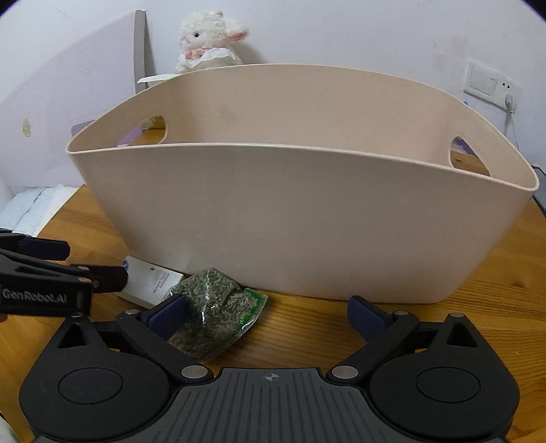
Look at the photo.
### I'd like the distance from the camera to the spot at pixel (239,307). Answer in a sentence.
Relative to the camera, the spot at pixel (239,307) sits at a depth of 0.143 metres.

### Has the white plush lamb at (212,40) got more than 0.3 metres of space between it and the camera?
Yes.

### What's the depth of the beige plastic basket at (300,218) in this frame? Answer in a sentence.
The beige plastic basket at (300,218) lies at roughly 0.103 metres from the camera.

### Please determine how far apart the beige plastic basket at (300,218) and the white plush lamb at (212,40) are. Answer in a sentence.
The beige plastic basket at (300,218) and the white plush lamb at (212,40) sit about 0.492 metres from each other.

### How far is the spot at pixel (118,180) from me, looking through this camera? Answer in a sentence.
Looking through the camera, the spot at pixel (118,180) is about 0.110 metres away.

